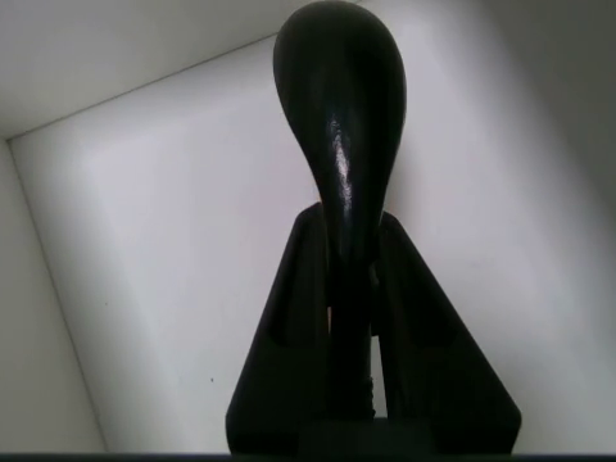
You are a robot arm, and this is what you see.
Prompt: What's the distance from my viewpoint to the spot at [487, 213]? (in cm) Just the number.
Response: 18.5

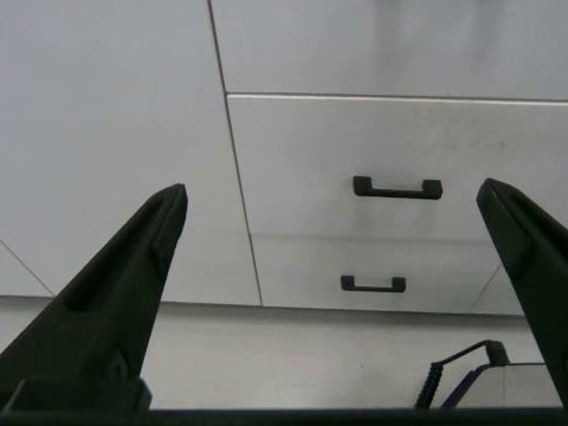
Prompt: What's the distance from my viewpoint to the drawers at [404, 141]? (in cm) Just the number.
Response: 40.2

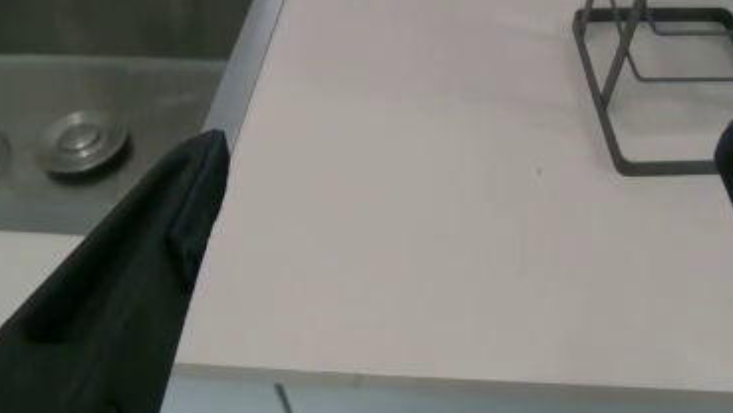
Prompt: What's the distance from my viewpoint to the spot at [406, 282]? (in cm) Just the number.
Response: 30.1

